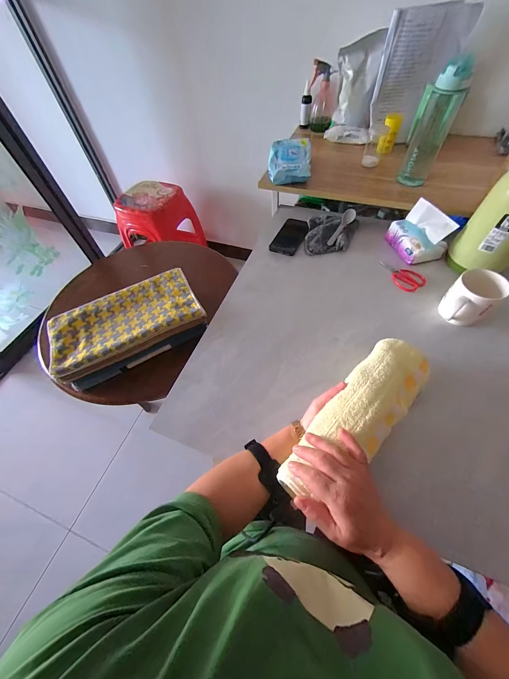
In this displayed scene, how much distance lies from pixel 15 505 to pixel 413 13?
2383 mm

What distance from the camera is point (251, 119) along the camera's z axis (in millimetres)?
1142

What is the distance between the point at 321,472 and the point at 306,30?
149.2 centimetres

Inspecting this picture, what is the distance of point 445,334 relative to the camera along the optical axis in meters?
0.526

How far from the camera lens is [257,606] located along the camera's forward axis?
19.0 centimetres

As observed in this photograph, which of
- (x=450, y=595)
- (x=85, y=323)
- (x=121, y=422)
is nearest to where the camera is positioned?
(x=450, y=595)

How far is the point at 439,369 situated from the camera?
48.8cm

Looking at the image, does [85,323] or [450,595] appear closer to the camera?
[450,595]

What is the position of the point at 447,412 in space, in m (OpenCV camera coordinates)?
(0.341, 0.129, 0.444)

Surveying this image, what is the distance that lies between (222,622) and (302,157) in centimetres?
89.8

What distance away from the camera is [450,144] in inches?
32.49

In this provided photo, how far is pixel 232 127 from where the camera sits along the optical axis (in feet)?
3.767

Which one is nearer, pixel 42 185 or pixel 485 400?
pixel 485 400

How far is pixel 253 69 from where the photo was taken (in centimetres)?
101.9

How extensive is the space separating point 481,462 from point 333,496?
0.304 meters

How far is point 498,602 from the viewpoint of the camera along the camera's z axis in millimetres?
661

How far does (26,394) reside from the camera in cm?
115.8

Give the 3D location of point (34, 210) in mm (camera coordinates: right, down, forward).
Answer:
(-1107, -650, 1261)

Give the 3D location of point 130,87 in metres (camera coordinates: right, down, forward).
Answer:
(-0.559, -1.135, 1.130)

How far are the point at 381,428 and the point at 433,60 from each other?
971mm

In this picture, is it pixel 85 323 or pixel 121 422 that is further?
pixel 121 422

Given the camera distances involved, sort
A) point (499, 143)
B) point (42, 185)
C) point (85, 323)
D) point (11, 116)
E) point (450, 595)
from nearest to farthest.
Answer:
point (450, 595), point (85, 323), point (499, 143), point (11, 116), point (42, 185)

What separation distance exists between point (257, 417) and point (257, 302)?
0.270 meters
